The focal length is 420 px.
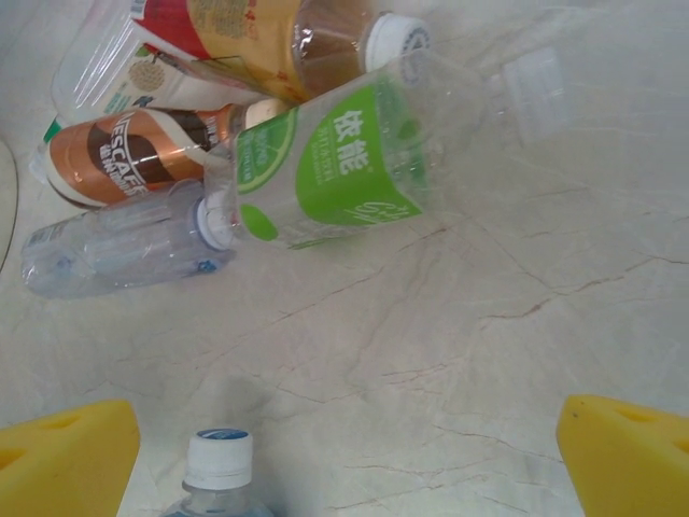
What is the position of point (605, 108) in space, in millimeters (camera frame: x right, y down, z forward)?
(112, -64, 176)

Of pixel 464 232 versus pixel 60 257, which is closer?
pixel 464 232

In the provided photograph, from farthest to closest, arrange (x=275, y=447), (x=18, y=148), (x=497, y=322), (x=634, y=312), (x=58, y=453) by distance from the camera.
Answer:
(x=18, y=148) → (x=275, y=447) → (x=497, y=322) → (x=634, y=312) → (x=58, y=453)

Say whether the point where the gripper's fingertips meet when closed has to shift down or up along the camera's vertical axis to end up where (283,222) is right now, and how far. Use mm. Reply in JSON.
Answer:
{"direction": "up", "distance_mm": 52}

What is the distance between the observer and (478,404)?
180 millimetres

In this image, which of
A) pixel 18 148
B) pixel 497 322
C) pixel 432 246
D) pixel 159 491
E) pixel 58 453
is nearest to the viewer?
pixel 58 453

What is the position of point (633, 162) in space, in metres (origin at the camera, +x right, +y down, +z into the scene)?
(0.118, -0.039, 0.167)

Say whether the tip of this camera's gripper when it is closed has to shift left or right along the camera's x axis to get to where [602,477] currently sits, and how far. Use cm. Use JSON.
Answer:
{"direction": "right", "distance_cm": 4.8}

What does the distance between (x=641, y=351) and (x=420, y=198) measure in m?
0.100

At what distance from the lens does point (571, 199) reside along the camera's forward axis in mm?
176

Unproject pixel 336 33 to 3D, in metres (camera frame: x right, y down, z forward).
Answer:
(-0.001, -0.104, 0.193)

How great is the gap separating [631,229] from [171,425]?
268 millimetres

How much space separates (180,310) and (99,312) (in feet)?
0.294

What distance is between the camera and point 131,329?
29.9cm

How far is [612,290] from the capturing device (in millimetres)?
163

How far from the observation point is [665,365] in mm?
152

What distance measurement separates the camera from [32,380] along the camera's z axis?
13.83 inches

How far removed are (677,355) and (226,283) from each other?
8.76 inches

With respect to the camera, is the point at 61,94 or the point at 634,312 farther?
the point at 61,94

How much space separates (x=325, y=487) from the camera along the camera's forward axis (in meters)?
0.207

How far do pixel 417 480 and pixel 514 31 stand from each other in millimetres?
213

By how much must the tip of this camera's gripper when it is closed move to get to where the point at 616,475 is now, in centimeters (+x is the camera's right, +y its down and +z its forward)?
(4.8, 0.4, -1.8)

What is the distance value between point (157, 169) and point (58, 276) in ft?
0.324

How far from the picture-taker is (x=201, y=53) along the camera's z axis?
227mm

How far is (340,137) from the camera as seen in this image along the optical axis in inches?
6.63

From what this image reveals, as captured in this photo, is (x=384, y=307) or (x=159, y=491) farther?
(x=159, y=491)

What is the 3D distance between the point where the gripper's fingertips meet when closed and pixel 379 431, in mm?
117
